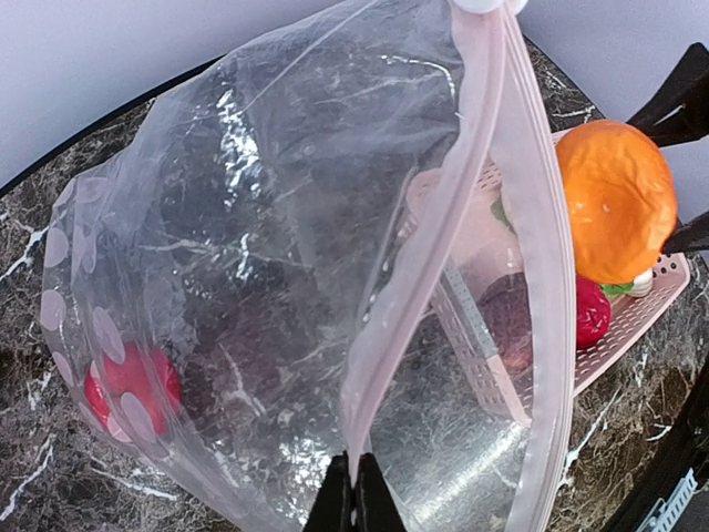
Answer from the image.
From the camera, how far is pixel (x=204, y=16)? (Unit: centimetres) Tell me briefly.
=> The distance between the lens and pixel (x=204, y=16) is 35.4 cm.
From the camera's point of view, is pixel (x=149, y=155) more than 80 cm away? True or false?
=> False
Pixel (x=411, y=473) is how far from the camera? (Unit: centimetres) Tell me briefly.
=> Pixel (x=411, y=473) appears at a camera distance of 28.6 cm.
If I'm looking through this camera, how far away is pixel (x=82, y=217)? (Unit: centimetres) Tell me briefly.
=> From the viewpoint of this photo, pixel (x=82, y=217) is 30.9 cm away.
